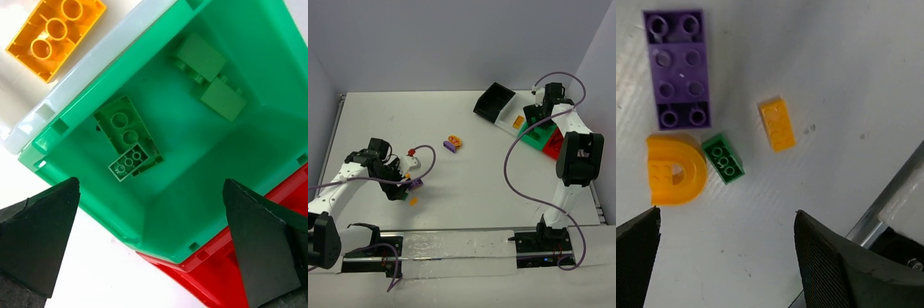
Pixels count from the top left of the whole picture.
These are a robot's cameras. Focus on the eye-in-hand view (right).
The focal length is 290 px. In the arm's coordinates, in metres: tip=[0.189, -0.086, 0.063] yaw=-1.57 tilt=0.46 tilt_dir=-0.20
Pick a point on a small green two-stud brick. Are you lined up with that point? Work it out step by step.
Small green two-stud brick: at (724, 158)
Spot straight below the gripper: (722, 172)
Gap right in the image ≈ 0.002 m
Gap up in the image ≈ 0.009 m
Image right, in the arm's axes = (cos(yaw), sin(yaw)) = (cos(-1.57), sin(-1.57)) = (0.001, -1.000)
Image up, in the arm's axes = (-sin(yaw), cos(yaw)) = (1.000, 0.001)
Move = gap right × image right + gap up × image up = 0.002 × (0.001, -1.000) + 0.009 × (1.000, 0.001) = (0.009, -0.002) m
New position = tip + move = (0.189, -0.086) + (0.009, -0.002) = (0.198, -0.088) m
Distance to move = √(0.009² + (-0.002)²) = 0.009 m
Lined up (within 0.02 m)? 0.009 < 0.02, so yes
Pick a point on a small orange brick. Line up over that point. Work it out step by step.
Small orange brick: at (776, 124)
Spot straight below the gripper: (722, 172)
Gap right in the image ≈ 0.036 m
Gap up in the image ≈ 0.032 m
Image right, in the arm's axes = (cos(yaw), sin(yaw)) = (cos(-1.57), sin(-1.57)) = (0.001, -1.000)
Image up, in the arm's axes = (-sin(yaw), cos(yaw)) = (1.000, 0.001)
Move = gap right × image right + gap up × image up = 0.036 × (0.001, -1.000) + 0.032 × (1.000, 0.001) = (0.032, -0.036) m
New position = tip + move = (0.189, -0.086) + (0.032, -0.036) = (0.221, -0.122) m
Distance to move = √(0.032² + (-0.036)²) = 0.048 m
Lined up before moving (within 0.02 m)? 0.048 ≥ 0.02, so no
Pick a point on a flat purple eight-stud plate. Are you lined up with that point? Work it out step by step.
Flat purple eight-stud plate: at (678, 68)
Spot straight below the gripper: (722, 172)
Gap right in the image ≈ -0.024 m
Gap up in the image ≈ 0.067 m
Image right, in the arm's axes = (cos(yaw), sin(yaw)) = (cos(-1.57), sin(-1.57)) = (0.001, -1.000)
Image up, in the arm's axes = (-sin(yaw), cos(yaw)) = (1.000, 0.001)
Move = gap right × image right + gap up × image up = -0.024 × (0.001, -1.000) + 0.067 × (1.000, 0.001) = (0.067, 0.024) m
New position = tip + move = (0.189, -0.086) + (0.067, 0.024) = (0.256, -0.062) m
Distance to move = √(0.067² + 0.024²) = 0.071 m
Lined up (within 0.02 m)? 0.071 ≥ 0.02, so no
